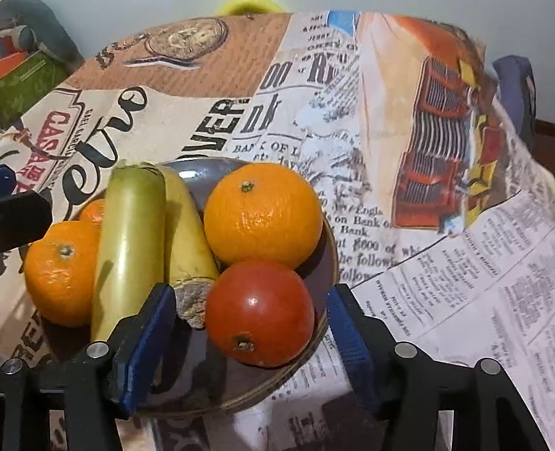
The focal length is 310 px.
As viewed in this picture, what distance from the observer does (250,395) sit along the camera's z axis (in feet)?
0.402

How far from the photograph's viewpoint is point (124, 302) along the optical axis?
12.3 centimetres

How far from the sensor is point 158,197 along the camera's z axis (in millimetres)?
152

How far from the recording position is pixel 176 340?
0.509ft

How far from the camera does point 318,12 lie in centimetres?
39.8

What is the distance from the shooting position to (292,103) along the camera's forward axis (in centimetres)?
28.6

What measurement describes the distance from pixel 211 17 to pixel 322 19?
20.2 centimetres

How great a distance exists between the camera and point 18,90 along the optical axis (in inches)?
35.62

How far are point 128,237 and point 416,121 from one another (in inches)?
9.68

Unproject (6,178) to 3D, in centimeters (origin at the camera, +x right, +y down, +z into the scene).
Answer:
(-14.1, -2.4, 11.3)

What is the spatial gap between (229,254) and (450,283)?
0.426 ft

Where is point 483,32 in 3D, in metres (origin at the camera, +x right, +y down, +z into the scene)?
(0.858, -0.754, 0.845)

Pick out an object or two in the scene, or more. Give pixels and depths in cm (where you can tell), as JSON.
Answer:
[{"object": "dark plate", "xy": [322, 244]}, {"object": "red tomato", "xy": [260, 313], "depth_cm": 11.9}]

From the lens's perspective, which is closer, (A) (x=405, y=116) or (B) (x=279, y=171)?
(B) (x=279, y=171)

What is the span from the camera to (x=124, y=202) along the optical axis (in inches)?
5.61

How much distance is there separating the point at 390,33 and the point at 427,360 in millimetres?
387

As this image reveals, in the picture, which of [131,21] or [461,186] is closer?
[461,186]

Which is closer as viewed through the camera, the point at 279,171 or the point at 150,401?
the point at 150,401
